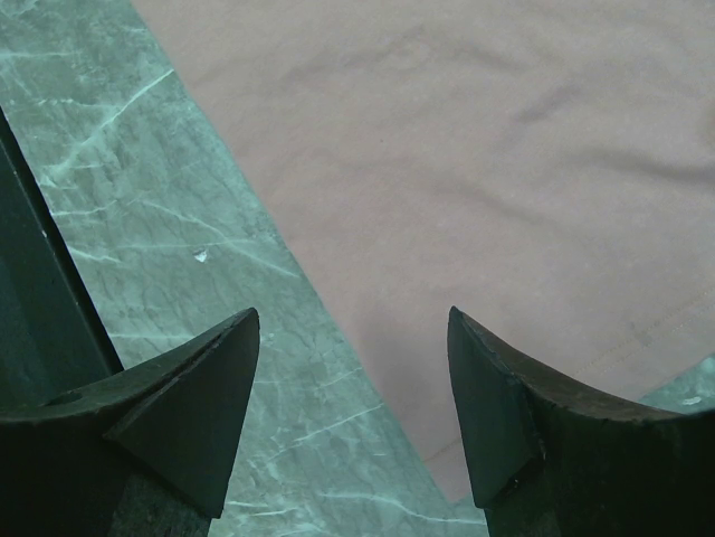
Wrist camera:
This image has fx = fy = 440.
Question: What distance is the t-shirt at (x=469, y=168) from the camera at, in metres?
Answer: about 0.215m

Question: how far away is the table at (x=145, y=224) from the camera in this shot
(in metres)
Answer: about 0.239m

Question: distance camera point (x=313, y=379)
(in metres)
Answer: about 0.239m

